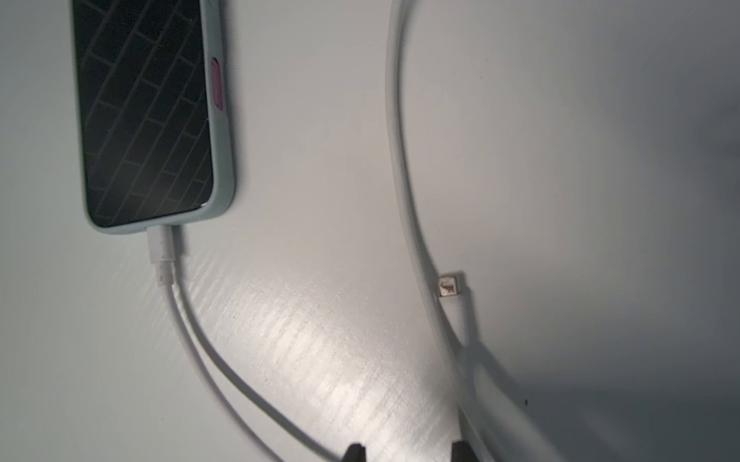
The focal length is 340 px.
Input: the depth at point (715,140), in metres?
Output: 0.107
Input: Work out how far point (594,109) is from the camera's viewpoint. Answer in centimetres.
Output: 11.9
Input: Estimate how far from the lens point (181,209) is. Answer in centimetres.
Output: 15.5
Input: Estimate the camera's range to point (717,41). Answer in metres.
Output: 0.110
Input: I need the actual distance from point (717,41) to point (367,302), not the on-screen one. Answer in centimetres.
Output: 14.7
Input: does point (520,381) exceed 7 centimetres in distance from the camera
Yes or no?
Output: yes
